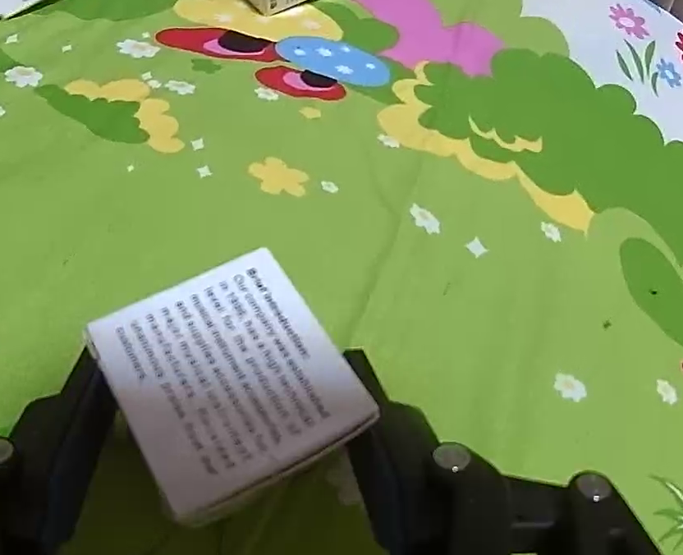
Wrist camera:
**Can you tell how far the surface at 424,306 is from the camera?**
About 15.4 centimeters from the camera.

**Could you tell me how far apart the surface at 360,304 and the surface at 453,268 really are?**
Approximately 3.7 centimeters.

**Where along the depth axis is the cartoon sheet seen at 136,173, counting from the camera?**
It's roughly 15.7 centimeters from the lens.

